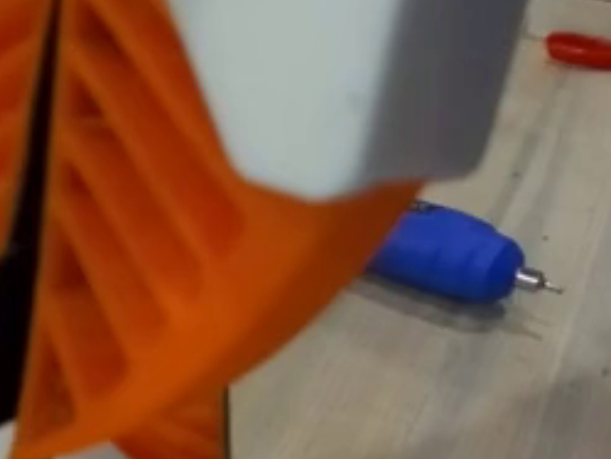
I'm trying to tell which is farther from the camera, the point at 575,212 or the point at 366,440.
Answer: the point at 575,212
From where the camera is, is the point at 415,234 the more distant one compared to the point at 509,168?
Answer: nope
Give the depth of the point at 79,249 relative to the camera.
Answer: 11.8 cm
